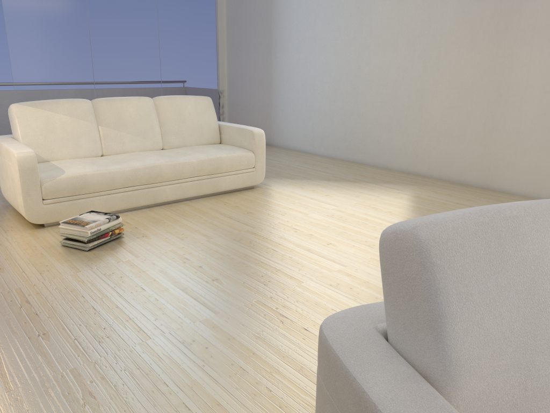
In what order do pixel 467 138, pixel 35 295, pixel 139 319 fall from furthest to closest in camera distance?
1. pixel 467 138
2. pixel 35 295
3. pixel 139 319

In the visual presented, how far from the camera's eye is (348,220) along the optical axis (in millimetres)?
3686

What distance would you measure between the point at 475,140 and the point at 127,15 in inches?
191

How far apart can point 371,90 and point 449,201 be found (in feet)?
6.31

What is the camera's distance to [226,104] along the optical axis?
788cm

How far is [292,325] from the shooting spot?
2178mm

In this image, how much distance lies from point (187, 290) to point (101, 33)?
16.8 ft

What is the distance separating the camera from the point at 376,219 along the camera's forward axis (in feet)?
12.2

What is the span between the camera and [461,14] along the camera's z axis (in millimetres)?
4592

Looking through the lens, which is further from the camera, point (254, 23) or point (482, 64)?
point (254, 23)

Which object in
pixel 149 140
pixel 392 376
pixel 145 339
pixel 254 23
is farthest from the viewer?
pixel 254 23

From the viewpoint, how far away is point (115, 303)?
2365mm

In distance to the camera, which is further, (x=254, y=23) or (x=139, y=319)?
(x=254, y=23)

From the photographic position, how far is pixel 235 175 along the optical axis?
4421 millimetres

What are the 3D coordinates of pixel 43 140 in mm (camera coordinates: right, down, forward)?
(-1859, -528, 3820)

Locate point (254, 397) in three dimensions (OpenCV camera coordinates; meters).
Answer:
(-0.07, 0.68, 1.70)

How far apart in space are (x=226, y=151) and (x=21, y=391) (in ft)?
9.74

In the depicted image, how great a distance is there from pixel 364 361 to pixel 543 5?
14.0 ft

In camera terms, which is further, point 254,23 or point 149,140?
point 254,23

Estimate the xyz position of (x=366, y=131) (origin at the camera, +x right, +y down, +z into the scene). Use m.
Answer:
(1.10, -0.90, 5.73)

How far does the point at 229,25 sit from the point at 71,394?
6.75m

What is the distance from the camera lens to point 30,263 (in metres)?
2.83

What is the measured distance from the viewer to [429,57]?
4930 millimetres
